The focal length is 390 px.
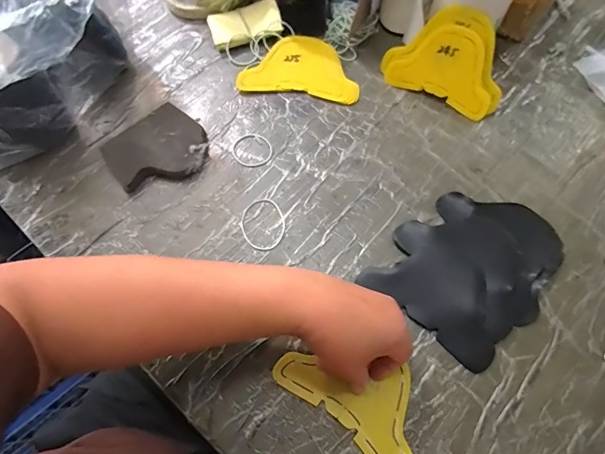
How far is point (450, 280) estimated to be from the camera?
1.262 feet

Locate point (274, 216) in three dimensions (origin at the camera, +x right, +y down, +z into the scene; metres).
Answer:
(-0.030, -0.011, 0.427)

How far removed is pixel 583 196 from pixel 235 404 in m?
0.423

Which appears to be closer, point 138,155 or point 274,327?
point 274,327

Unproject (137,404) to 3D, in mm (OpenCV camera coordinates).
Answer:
(-178, 192, 417)

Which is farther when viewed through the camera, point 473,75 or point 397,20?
point 397,20

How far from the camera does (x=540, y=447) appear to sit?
0.330 m

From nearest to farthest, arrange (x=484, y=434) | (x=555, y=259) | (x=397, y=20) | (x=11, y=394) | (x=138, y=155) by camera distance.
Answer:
(x=11, y=394)
(x=484, y=434)
(x=555, y=259)
(x=138, y=155)
(x=397, y=20)

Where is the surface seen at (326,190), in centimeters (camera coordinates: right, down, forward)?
(2.7, -4.0, 43.9)

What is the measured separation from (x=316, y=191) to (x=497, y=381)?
25.9 centimetres

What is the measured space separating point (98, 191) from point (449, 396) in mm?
422

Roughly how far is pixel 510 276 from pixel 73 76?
56.2 cm

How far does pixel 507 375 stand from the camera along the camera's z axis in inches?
13.98

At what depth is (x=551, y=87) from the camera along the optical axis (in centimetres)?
48.1

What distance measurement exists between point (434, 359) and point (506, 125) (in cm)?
29.0

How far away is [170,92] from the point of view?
1.615 feet

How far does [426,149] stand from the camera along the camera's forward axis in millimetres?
456

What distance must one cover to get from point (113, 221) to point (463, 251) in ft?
1.222

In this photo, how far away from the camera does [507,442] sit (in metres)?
0.333

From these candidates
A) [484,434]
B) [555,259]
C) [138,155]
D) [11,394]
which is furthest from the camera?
[138,155]

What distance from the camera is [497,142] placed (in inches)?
17.78

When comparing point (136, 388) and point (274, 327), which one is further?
point (136, 388)

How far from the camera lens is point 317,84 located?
19.27 inches
